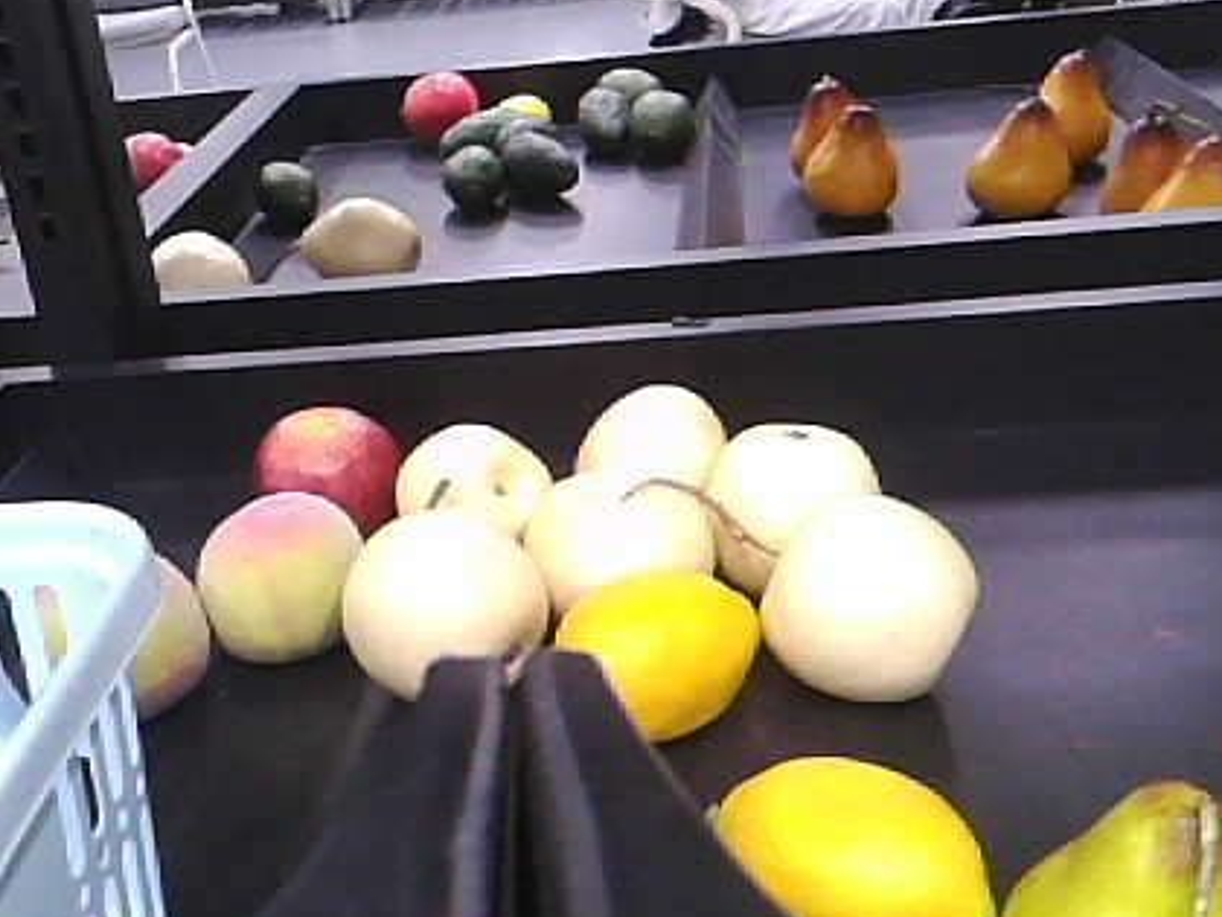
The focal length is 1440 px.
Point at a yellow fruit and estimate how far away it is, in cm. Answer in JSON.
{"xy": [673, 636], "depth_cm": 54.8}
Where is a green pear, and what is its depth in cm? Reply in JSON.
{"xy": [1159, 883], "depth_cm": 37.7}
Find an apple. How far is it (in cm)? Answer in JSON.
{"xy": [330, 452], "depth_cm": 70.9}
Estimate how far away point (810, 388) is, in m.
0.788
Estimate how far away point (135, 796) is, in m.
0.446
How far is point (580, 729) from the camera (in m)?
0.101
